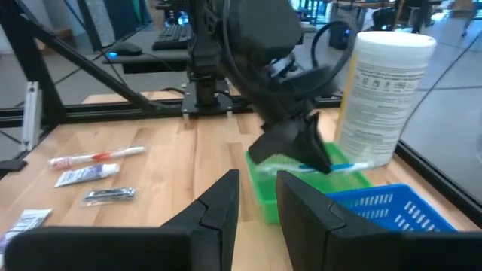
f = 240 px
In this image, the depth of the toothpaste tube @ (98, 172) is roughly 412 mm.
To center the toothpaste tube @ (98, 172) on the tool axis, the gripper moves 250 mm to the left and 145 mm down.
